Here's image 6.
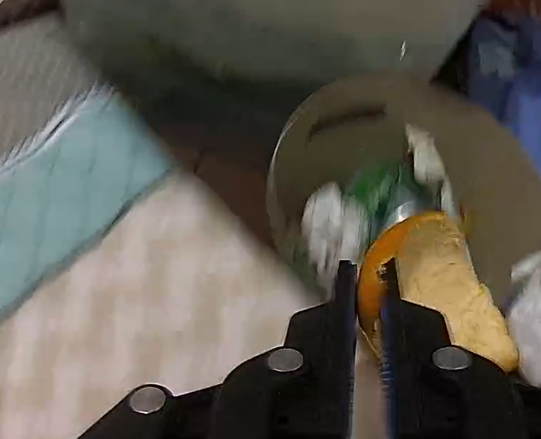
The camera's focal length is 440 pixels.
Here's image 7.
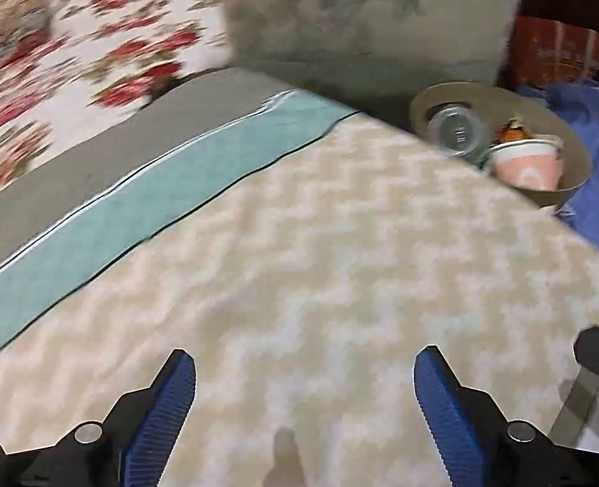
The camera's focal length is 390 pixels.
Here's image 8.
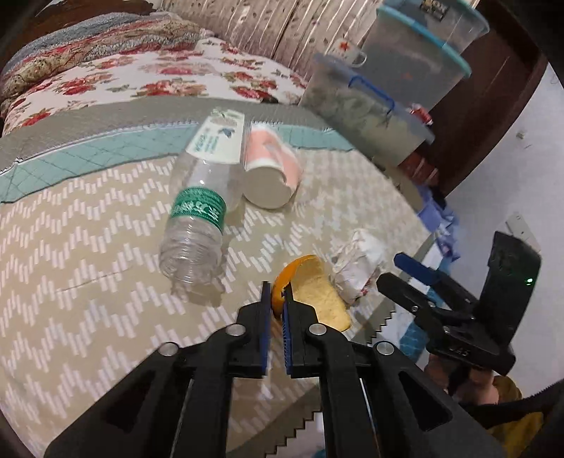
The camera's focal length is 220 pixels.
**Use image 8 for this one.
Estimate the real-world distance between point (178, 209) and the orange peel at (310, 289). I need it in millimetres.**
My estimate is 102 millimeters.

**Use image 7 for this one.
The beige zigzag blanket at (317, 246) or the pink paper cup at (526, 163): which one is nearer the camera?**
That would be the beige zigzag blanket.

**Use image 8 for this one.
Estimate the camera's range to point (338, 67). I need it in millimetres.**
The camera is 468 millimeters from point (338, 67).

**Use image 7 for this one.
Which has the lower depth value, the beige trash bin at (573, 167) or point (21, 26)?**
The beige trash bin at (573, 167) is the nearer one.

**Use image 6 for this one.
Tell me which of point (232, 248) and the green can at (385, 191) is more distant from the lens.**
The green can at (385, 191) is further.

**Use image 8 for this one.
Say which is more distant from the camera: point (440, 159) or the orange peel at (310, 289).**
Point (440, 159) lies farther out.

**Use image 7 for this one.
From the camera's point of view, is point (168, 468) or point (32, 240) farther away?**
Point (32, 240) is further away.

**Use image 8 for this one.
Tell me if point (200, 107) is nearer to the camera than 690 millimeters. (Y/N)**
Y.

